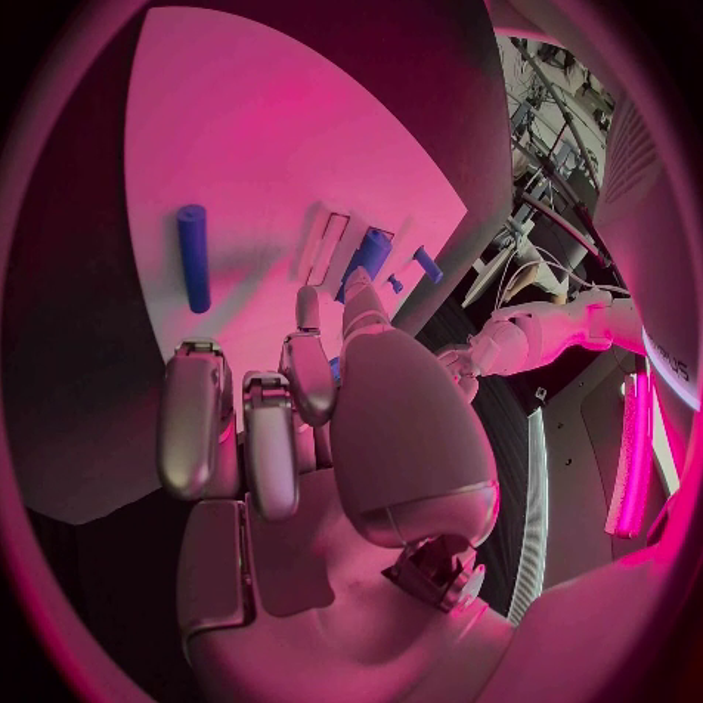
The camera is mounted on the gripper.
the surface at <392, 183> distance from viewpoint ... 5.6 in
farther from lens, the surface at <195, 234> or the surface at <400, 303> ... The surface at <400, 303>
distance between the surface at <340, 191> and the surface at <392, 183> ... 2.0 in
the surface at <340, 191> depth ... 4.8 in
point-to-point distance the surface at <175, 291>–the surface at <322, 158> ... 4.3 in
